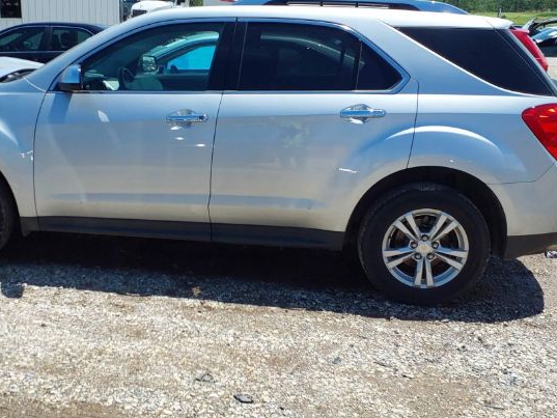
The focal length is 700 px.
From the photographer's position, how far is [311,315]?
4325 millimetres

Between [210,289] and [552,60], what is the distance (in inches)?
437

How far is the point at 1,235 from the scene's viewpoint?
458 cm

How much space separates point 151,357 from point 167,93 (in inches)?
68.1

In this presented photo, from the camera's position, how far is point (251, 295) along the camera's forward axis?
459cm

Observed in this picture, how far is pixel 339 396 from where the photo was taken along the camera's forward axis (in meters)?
3.41

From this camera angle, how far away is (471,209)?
14.3ft

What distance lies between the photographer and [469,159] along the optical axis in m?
4.27

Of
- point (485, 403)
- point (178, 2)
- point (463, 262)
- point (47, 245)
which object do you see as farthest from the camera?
point (178, 2)

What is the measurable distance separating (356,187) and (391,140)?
1.15 feet

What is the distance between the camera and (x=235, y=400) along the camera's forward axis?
10.8 feet

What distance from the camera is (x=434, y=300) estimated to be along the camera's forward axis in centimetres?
451

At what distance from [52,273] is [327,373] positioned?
2.16 meters

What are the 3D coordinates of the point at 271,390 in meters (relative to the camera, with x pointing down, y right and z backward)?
(0.89, -0.04, -3.41)

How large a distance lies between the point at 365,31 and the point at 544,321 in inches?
84.1

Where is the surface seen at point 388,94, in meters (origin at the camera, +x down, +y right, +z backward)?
(-0.70, 0.67, -4.33)

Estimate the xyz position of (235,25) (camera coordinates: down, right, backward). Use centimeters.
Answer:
(-118, -28, -449)

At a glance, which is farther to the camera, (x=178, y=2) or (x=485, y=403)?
(x=178, y=2)

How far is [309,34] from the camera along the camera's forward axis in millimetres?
4461

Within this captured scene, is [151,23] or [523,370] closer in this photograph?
[523,370]

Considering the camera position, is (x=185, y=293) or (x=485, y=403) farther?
(x=185, y=293)

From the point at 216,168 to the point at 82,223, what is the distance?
3.31 feet

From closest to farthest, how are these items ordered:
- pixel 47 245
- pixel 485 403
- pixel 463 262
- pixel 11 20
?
pixel 485 403 < pixel 463 262 < pixel 47 245 < pixel 11 20
